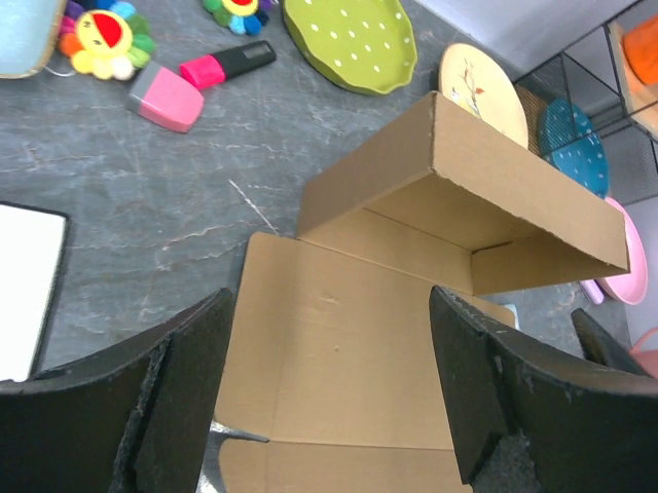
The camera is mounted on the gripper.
- What distance along the pointing axis separates the jaws from the pink eraser located at (162,98) (centimeters)? Tell me briefly.
- Roughly 22.4 cm ahead of the tips.
- In this wrist-cam shot, is the box located at (439,200) right of the fingers?
- yes
- fingertips to the box located at (439,200), forward component along the tool axis only (centimeters)? Tell me briefly.
- The box located at (439,200) is 20.6 cm ahead.
- is the pink eraser located at (162,98) left of the jaws
- yes
